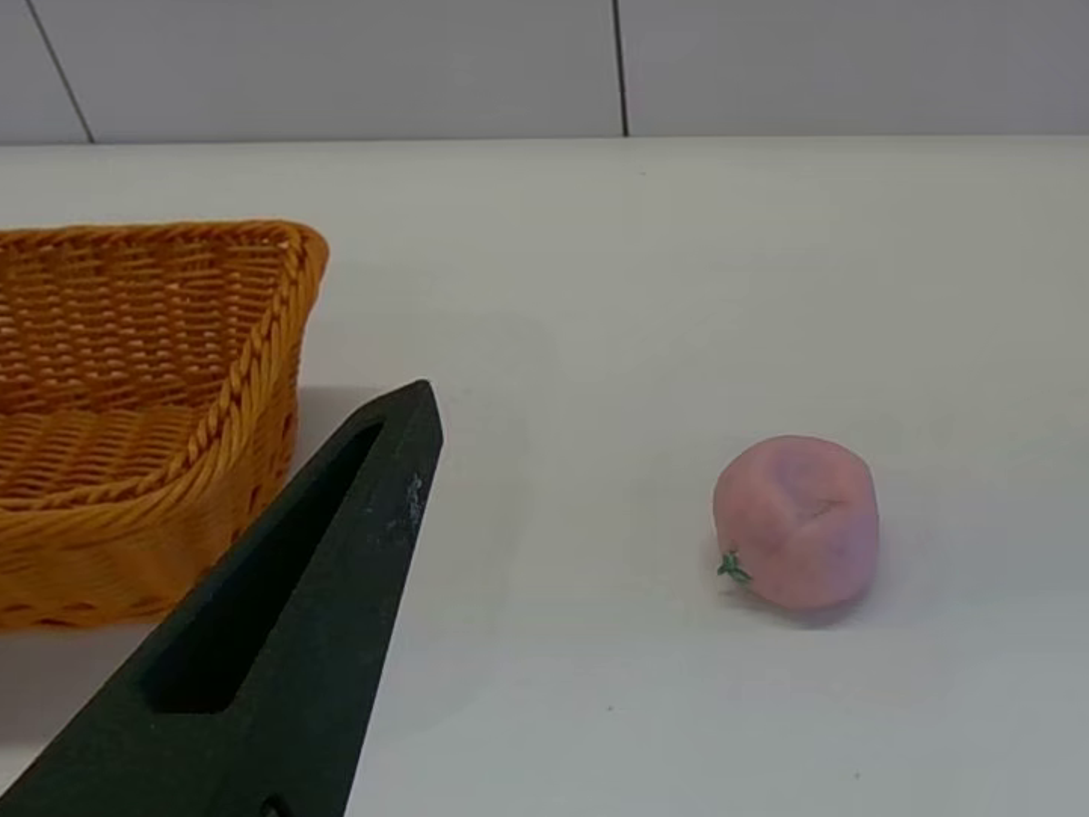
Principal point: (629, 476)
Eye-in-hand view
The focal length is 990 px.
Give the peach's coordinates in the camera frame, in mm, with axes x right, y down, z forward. (63, 9, 374)
